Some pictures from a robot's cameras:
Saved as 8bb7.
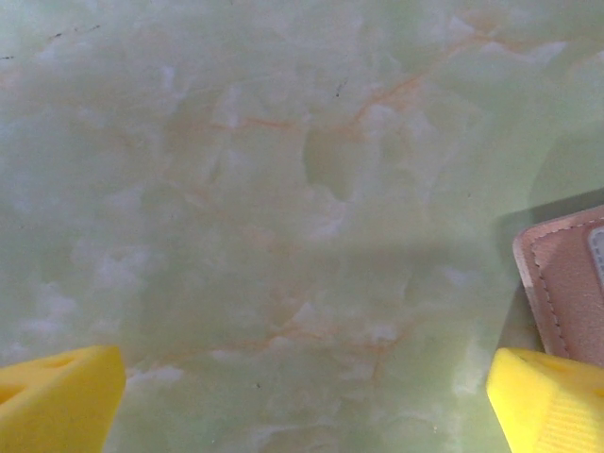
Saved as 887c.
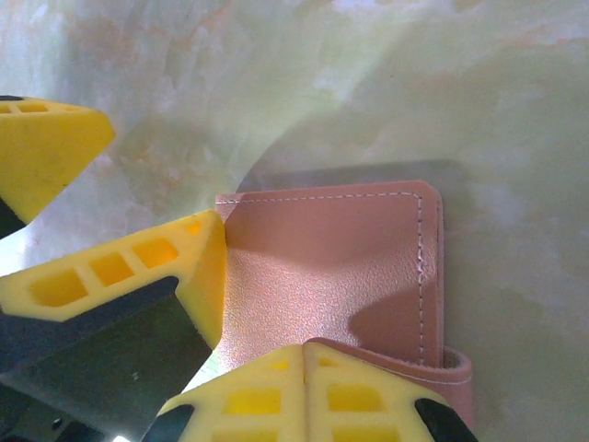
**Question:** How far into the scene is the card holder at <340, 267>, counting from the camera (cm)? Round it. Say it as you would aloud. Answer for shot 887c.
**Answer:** ten centimetres

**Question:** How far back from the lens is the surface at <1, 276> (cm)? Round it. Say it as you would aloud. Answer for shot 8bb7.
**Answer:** ten centimetres

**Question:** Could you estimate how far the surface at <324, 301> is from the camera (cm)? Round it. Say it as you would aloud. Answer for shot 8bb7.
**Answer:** ten centimetres

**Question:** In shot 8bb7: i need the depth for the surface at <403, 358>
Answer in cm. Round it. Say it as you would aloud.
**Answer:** ten centimetres

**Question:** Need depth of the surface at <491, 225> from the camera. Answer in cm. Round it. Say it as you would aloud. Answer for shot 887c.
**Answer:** eight centimetres

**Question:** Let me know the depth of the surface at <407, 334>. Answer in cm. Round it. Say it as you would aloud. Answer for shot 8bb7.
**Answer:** ten centimetres

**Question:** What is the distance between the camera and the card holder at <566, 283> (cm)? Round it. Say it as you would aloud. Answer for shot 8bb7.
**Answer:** nine centimetres

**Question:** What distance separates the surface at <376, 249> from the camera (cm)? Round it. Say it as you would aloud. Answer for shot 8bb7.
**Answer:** ten centimetres

